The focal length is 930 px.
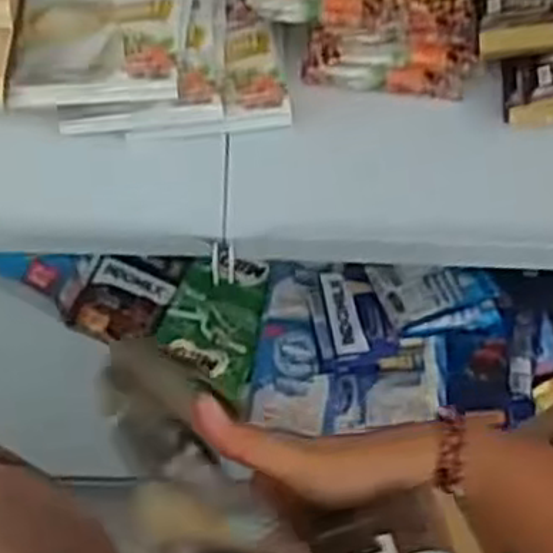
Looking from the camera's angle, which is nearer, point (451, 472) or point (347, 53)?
point (451, 472)

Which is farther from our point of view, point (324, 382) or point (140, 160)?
point (324, 382)

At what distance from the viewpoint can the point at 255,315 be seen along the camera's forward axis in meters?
0.839

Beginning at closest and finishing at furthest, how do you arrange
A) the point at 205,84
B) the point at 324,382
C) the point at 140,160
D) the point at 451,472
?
the point at 451,472
the point at 205,84
the point at 140,160
the point at 324,382

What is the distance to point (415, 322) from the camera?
79.3cm

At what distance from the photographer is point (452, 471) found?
39.7 cm

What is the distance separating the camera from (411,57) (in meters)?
0.482

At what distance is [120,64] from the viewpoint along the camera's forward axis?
455mm

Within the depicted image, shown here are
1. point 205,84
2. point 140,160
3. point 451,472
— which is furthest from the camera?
point 140,160

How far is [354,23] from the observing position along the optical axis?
17.75 inches

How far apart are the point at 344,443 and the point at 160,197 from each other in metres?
0.377

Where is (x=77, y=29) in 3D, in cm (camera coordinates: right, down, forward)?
(-9.8, -12.1, 46.0)

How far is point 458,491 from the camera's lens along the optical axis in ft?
1.303

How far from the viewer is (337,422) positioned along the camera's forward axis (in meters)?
0.809

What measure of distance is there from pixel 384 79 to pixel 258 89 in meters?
0.068

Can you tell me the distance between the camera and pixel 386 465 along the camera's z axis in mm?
397

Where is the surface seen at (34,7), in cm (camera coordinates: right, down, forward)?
(-12.2, -13.5, 47.2)

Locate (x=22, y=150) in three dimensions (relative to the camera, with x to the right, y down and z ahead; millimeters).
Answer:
(-188, -93, 681)

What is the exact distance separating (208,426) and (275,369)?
441mm

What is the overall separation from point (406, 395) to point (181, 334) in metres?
0.204

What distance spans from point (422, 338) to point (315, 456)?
42.2cm

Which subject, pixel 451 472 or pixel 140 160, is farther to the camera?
pixel 140 160

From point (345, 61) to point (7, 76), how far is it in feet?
0.559
